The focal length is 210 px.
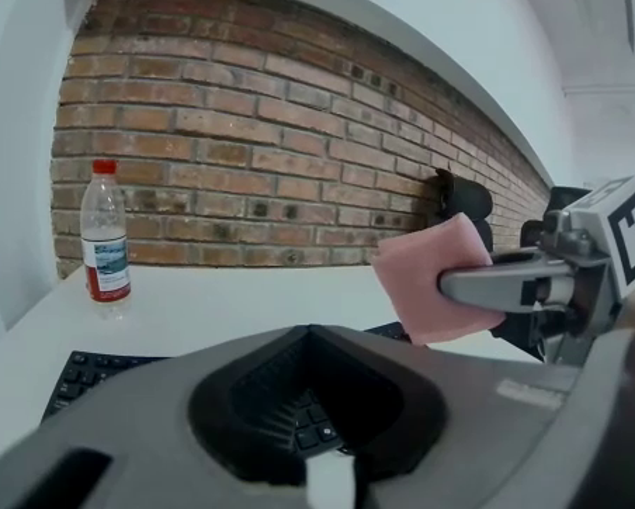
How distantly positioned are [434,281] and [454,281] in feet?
0.064

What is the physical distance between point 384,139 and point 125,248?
669 mm

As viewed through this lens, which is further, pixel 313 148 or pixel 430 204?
pixel 430 204

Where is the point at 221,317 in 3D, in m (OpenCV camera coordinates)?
(-0.153, 0.104, 0.319)

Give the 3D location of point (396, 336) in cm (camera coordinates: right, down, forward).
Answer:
(11.7, 12.3, 30.3)

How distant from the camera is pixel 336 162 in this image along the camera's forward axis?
52.4 centimetres

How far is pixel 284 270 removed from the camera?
54.1 centimetres

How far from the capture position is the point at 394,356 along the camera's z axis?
0.243ft

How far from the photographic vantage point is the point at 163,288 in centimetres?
34.7

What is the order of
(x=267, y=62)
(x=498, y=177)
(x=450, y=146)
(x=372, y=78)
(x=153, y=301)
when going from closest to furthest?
(x=153, y=301) → (x=267, y=62) → (x=372, y=78) → (x=450, y=146) → (x=498, y=177)

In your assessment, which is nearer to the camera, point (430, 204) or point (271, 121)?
point (271, 121)

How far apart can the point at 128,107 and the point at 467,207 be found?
0.986 meters

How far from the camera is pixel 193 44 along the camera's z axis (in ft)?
0.924

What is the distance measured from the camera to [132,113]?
0.288 metres

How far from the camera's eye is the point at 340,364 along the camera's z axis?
86 millimetres

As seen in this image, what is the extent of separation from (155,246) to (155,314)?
0.201 m

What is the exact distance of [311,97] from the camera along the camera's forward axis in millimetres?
437

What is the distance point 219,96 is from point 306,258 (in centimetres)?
45.5

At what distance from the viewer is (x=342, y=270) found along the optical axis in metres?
0.603

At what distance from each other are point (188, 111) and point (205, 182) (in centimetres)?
16.1

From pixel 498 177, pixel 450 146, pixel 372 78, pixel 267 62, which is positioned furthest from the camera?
pixel 498 177

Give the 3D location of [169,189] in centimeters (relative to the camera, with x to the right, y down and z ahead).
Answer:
(-31.9, -13.4, 37.9)

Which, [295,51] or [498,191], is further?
[498,191]
